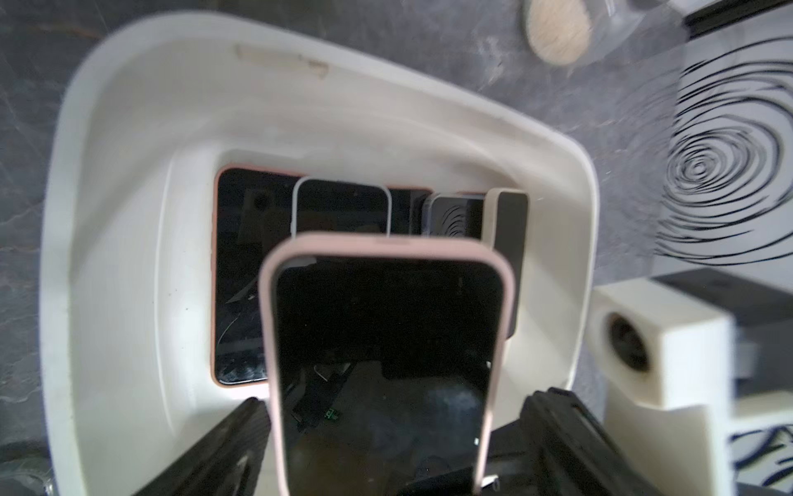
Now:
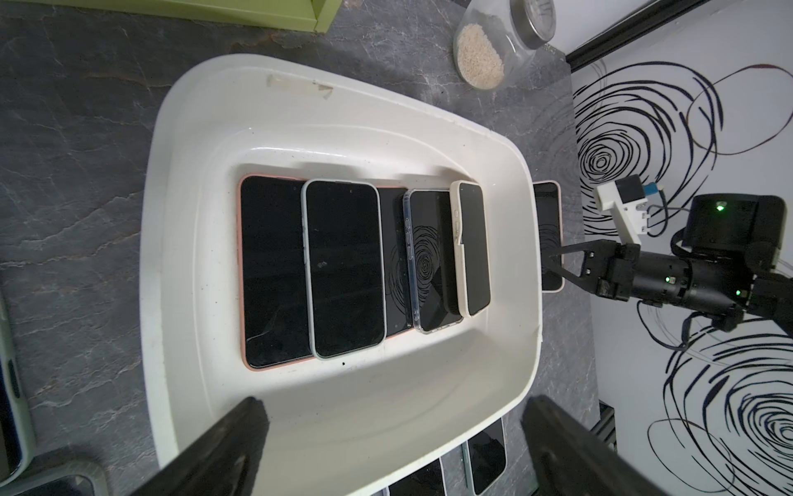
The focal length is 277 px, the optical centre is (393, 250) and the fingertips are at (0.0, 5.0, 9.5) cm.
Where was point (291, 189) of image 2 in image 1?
[282, 186]
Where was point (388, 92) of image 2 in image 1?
[410, 72]
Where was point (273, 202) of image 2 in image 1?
[258, 200]
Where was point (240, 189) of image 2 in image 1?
[218, 183]
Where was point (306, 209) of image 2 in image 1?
[296, 212]
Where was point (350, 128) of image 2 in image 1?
[360, 115]
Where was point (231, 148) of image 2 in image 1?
[211, 131]
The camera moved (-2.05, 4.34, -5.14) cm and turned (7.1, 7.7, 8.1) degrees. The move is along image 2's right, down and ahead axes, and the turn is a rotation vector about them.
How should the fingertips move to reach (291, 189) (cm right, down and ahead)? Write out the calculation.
In image 1: (282, 186)
Lens distortion: small
Corrected for the turn = (282, 186) rotated by (-7.1, -7.7, -8.1) degrees = (233, 238)
Disparity in x = 233 - 291 = -58 px
Pixels from centre = 233 - 393 = -160 px
Depth = (focal length × move right - pixels from centre × move ahead) / disparity = (277 × (-2.05) - (-160) × (-5.14)) / (-58) = (-567.85 - 822.4) / (-58) = -1390.25 / (-58) = 24.0 cm
Right of the camera ≈ -8.8 cm
Down from the camera ≈ -5.0 cm
Offset = (right, down, depth) - fingertips = (-8.8, -5.0, 24.0) - (0.0, 5.0, 9.5) = (-8.8, -10.0, 14.5) cm
Would closing now pinch that exact spot? no
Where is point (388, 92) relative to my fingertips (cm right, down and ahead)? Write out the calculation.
In image 1: (410, 72)
Lens distortion: small
Corrected for the turn = (410, 72) rotated by (-7.1, -7.7, -8.1) degrees = (351, 118)
Disparity in x = 351 - 388 = -37 px
Pixels from centre = 351 - 393 = -42 px
Depth = (focal length × move right - pixels from centre × move ahead) / disparity = (277 × (-2.05) - (-42) × (-5.14)) / (-37) = (-567.85 - 215.88) / (-37) = -783.73 / (-37) = 21.2 cm
Right of the camera ≈ -0.4 cm
Down from the camera ≈ -11.3 cm
Offset = (right, down, depth) - fingertips = (-0.4, -11.3, 21.2) - (0.0, 5.0, 9.5) = (-0.4, -16.3, 11.7) cm
Would closing now pinch that exact spot? no
